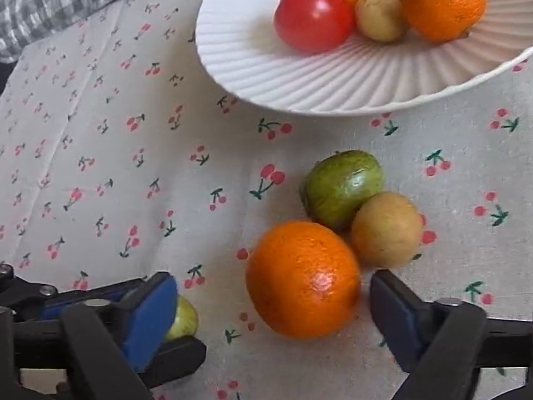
Operator: How broad is the orange at (303, 276)? Roughly is fine. Tell me briefly.
Robot: Approximately 4 cm.
Operator: Okay, the orange at (303, 276) versus the green fruit at (342, 181): which one's closer to the camera? Answer in a sentence.
Robot: The closer one is the orange.
